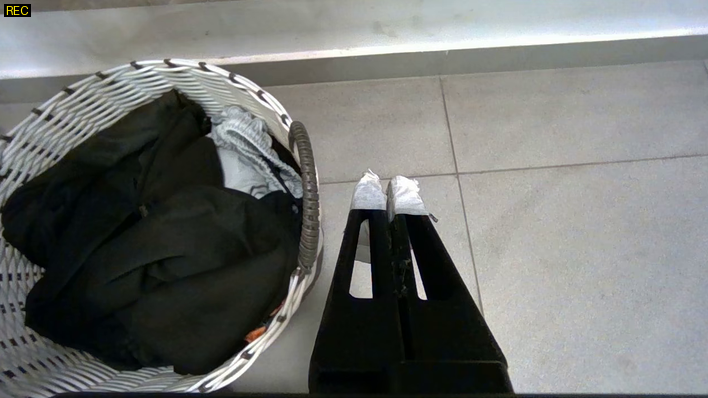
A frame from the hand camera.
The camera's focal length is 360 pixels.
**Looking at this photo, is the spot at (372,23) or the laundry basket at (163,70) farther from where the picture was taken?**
The spot at (372,23).

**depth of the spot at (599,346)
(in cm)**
Approximately 65.6 cm.

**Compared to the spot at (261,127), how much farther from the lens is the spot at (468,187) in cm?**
Approximately 28.6 cm.

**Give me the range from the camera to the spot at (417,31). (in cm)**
Approximately 77.4 cm.

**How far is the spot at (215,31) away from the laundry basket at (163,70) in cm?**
Approximately 38.3 cm.

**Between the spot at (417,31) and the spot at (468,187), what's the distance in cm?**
Approximately 35.3 cm.

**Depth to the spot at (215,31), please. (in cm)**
Approximately 76.6 cm.

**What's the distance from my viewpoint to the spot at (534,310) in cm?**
Approximately 68.1 cm.

